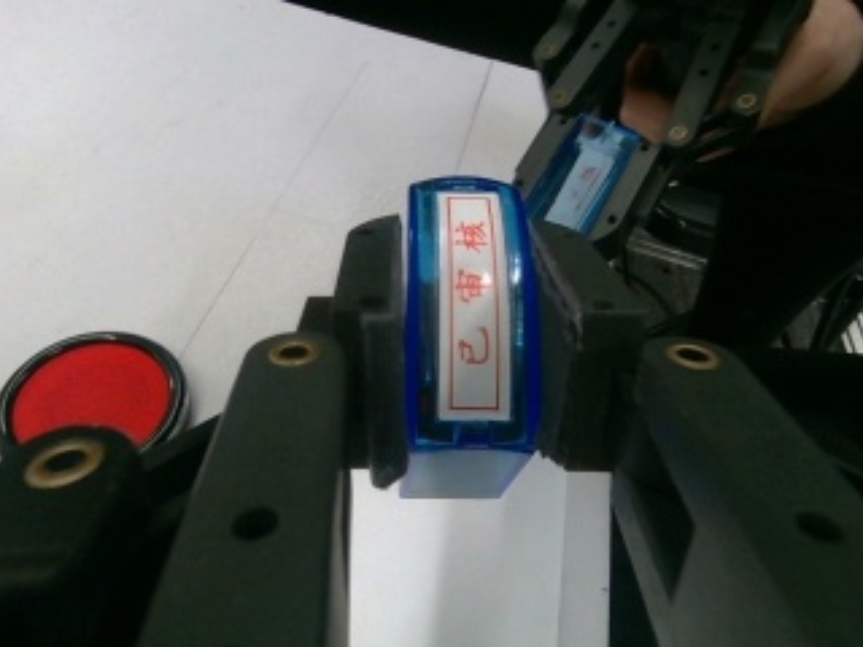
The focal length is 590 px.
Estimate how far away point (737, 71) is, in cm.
19.0
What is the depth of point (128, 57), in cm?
39.4
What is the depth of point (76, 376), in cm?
23.3
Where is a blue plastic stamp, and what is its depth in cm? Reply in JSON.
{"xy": [470, 305], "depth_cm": 8.3}
